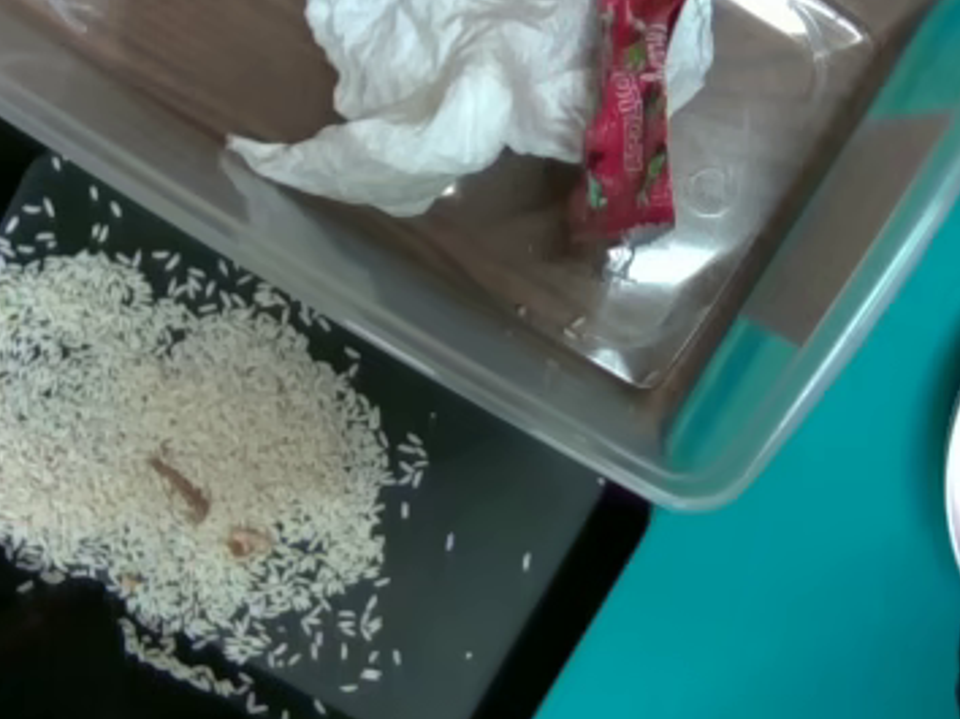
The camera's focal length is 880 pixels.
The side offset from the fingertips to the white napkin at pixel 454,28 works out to 0.029 meters to the left.
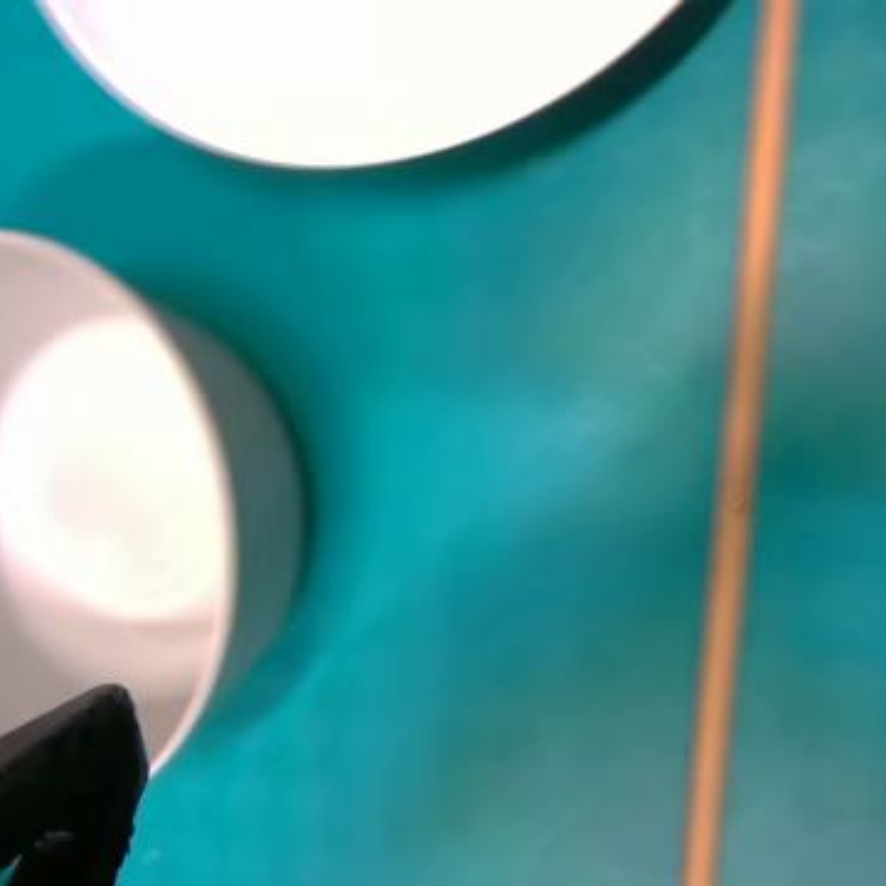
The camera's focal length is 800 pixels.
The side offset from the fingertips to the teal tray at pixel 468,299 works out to 0.012 meters to the left.
